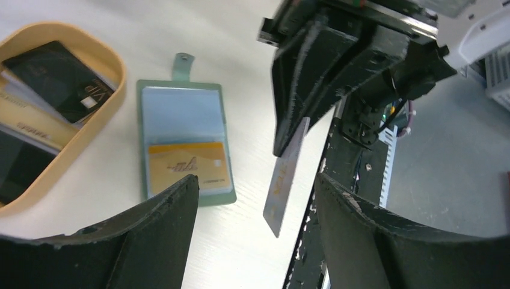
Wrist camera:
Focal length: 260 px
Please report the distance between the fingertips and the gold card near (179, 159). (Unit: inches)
6.6

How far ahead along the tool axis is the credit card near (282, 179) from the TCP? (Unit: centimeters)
2.4

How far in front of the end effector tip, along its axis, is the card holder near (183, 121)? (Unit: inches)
5.5

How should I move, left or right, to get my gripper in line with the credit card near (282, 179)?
right

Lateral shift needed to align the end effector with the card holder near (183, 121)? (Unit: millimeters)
88 left

